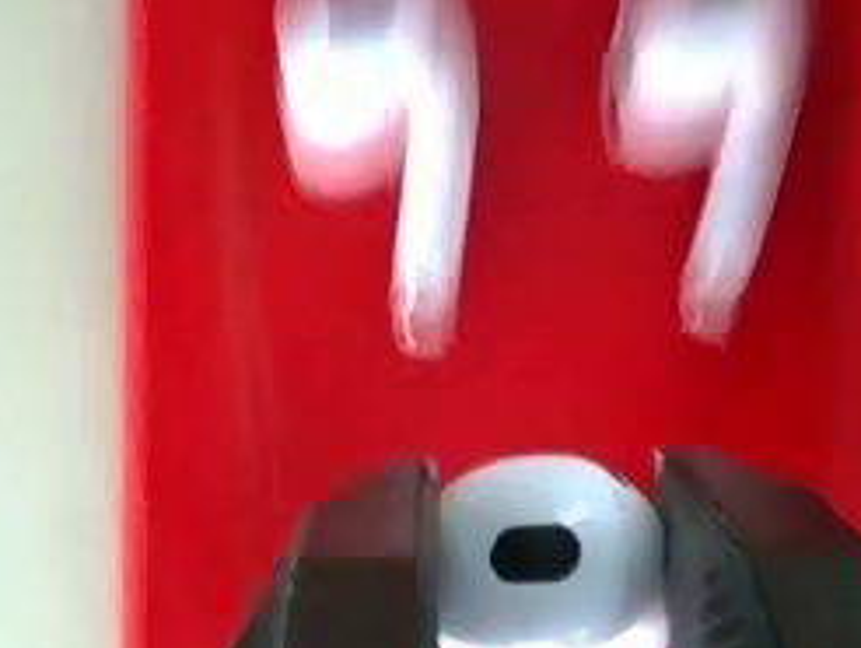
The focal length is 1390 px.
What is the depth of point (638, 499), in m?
0.098
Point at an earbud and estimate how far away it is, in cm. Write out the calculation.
Position in the image: (376, 36)
Edges: (290, 145), (475, 136)
Size in pixels = √((475 - 290)² + (145 - 136)²) = 185 px
True size ≈ 2.1 cm
Distance from the camera = focal length · true size / size in pixels = 1390 · 2.1 / 185 = 15.8 cm
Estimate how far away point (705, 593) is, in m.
0.085
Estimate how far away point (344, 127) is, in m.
0.153
